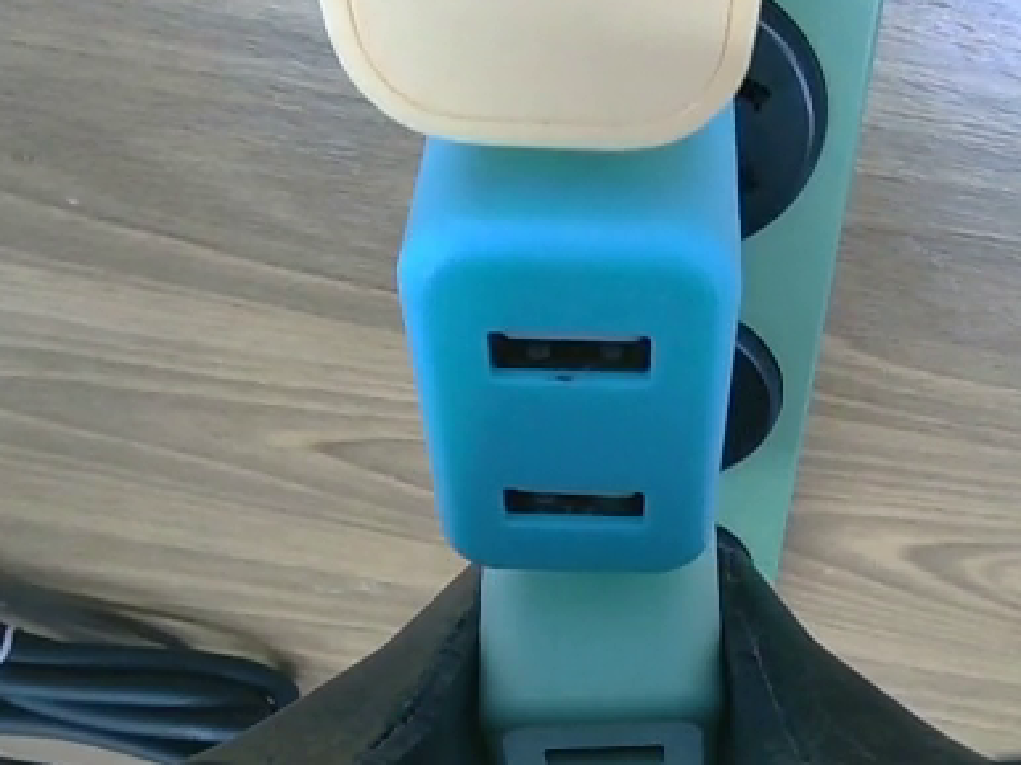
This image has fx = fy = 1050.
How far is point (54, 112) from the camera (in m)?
0.16
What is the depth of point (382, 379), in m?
0.20
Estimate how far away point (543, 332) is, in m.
0.08
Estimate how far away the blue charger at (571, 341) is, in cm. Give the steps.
True size: about 2.5 cm
Edges: (411, 341), (734, 341)
Apparent size = 734 - 411 = 323 px
Distance from the camera = focal length * true size / apparent size = 1050 * 2.5 / 323 = 8.1 cm
